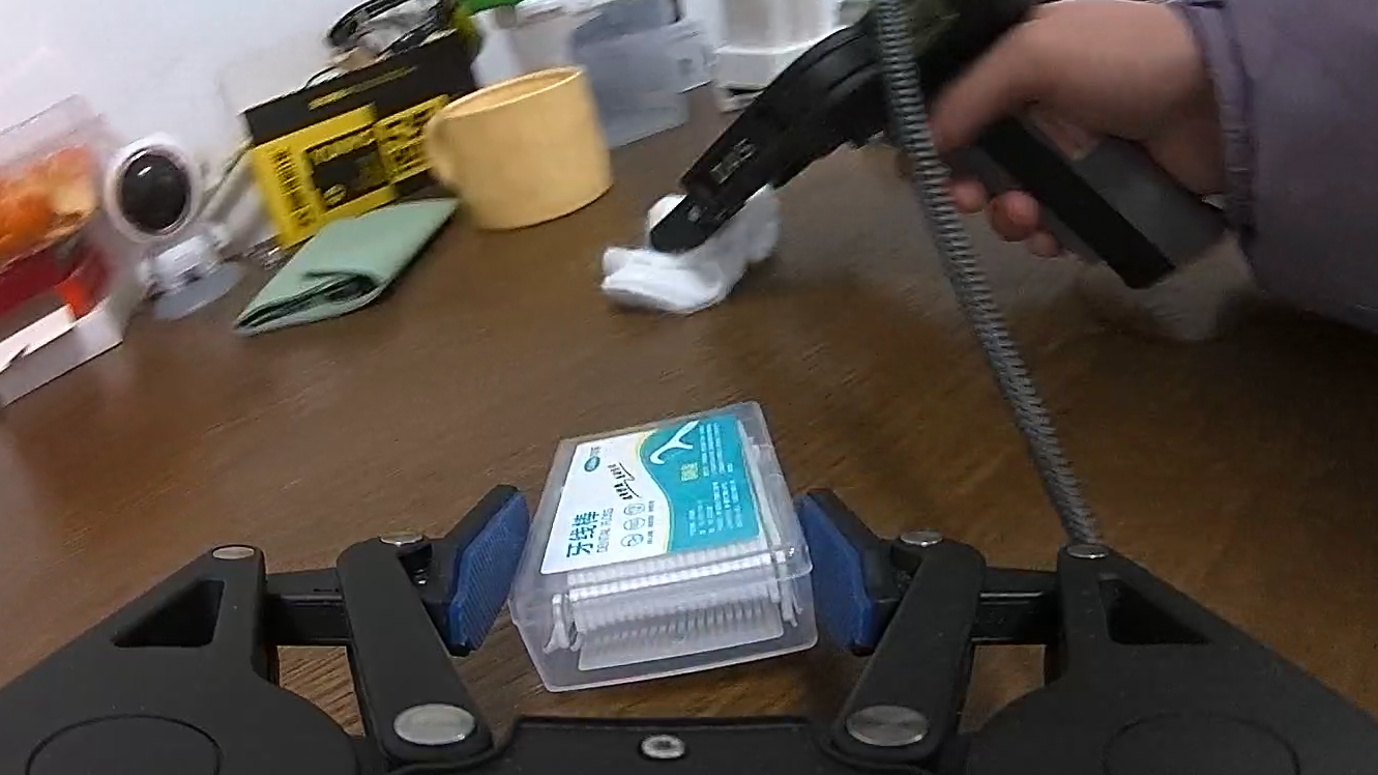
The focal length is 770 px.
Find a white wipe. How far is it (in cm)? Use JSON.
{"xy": [674, 283], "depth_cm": 31.8}
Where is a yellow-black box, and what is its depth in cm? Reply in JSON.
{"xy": [334, 147], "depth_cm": 55.7}
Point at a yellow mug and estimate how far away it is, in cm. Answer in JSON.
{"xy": [519, 147], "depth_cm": 44.4}
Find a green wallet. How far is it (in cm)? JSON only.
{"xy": [352, 260], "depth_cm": 42.6}
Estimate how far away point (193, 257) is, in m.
0.505
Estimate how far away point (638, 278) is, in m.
0.321
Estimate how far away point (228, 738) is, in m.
0.051
